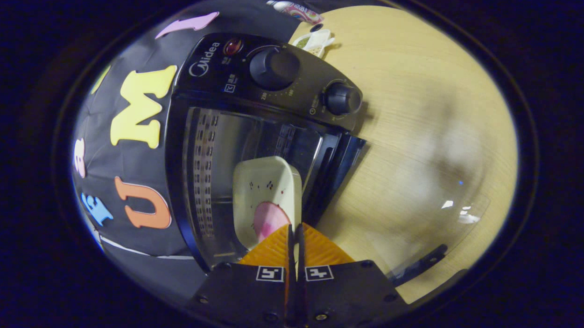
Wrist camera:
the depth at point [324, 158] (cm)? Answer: Roughly 18.1 cm
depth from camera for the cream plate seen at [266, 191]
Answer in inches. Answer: Roughly 7.1 in
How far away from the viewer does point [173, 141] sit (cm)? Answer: Roughly 7.5 cm
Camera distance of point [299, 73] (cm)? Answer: Roughly 8.9 cm
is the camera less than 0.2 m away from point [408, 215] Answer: Yes
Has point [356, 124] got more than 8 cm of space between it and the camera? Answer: Yes
